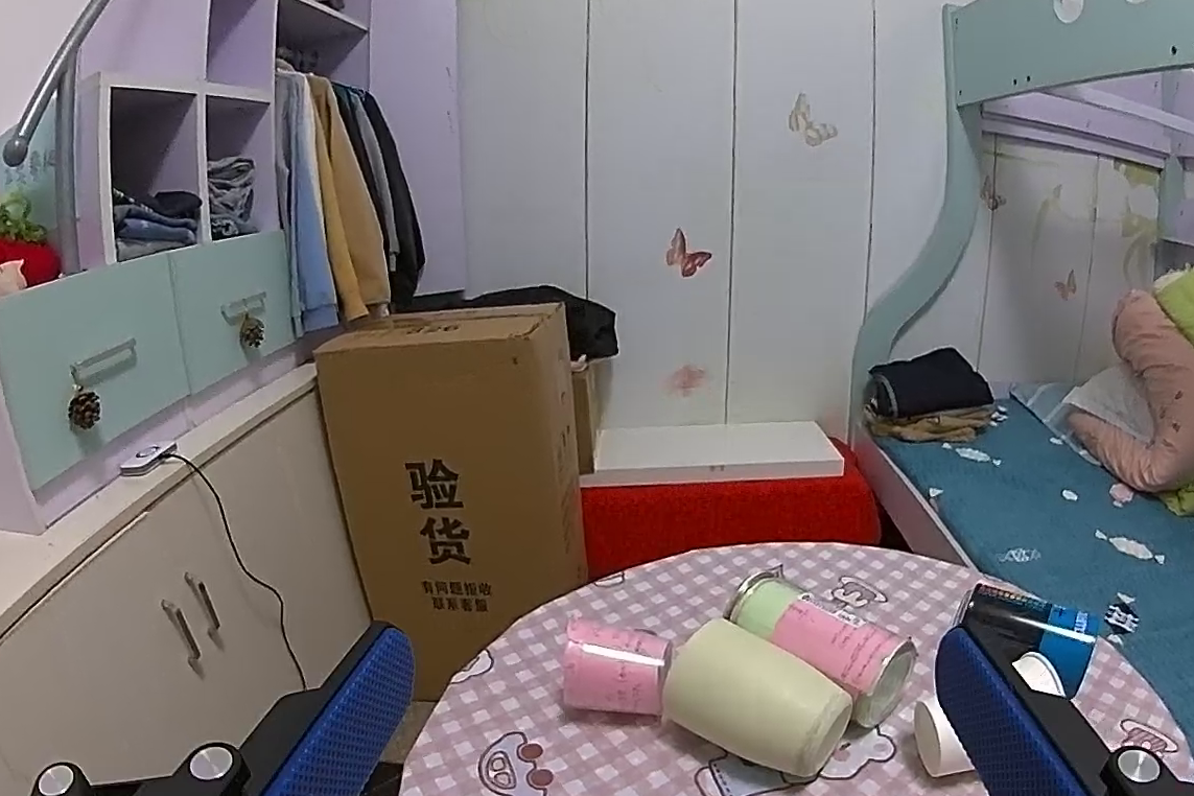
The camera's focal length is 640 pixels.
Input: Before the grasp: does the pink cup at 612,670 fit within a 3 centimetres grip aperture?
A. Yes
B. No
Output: B
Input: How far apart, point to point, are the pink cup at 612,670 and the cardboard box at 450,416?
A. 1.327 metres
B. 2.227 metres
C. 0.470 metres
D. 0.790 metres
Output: D
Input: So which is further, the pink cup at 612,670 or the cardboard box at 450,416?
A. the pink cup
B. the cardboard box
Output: B
